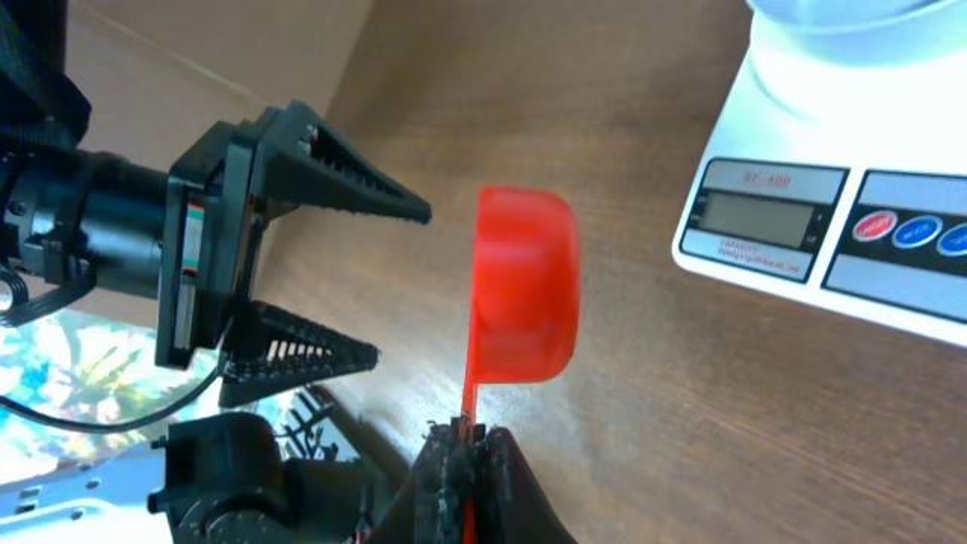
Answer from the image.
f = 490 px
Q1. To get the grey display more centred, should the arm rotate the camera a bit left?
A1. no

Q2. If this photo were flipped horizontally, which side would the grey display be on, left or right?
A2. left

